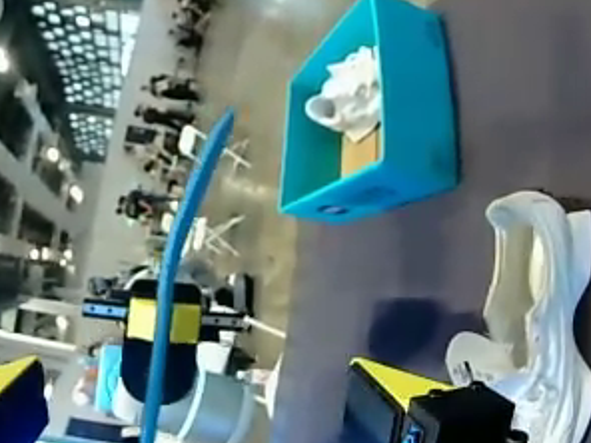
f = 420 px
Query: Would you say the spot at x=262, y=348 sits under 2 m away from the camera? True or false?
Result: False.
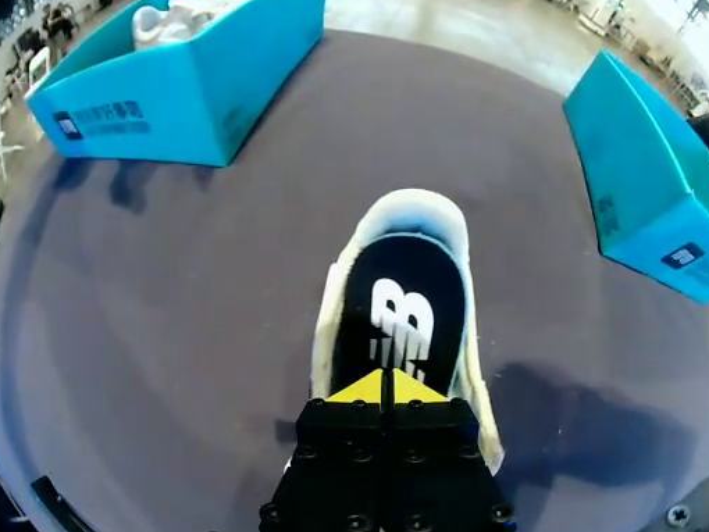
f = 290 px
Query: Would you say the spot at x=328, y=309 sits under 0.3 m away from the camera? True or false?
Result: True.
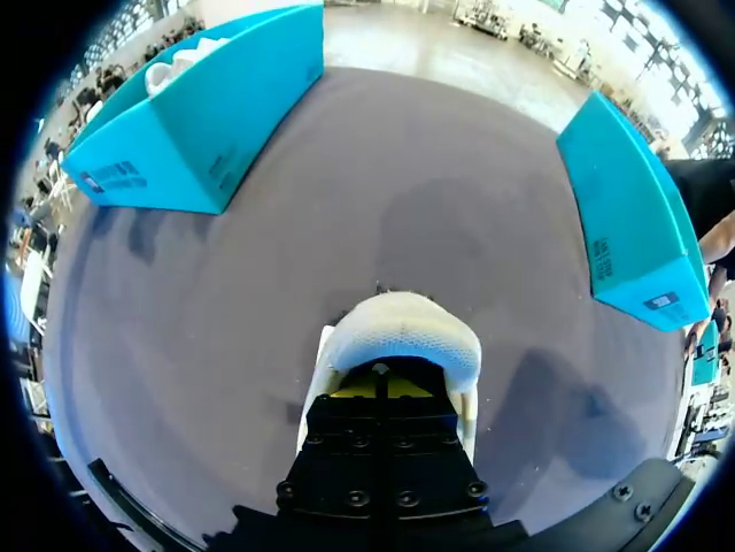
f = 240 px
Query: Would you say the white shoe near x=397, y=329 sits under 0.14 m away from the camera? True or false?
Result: True.
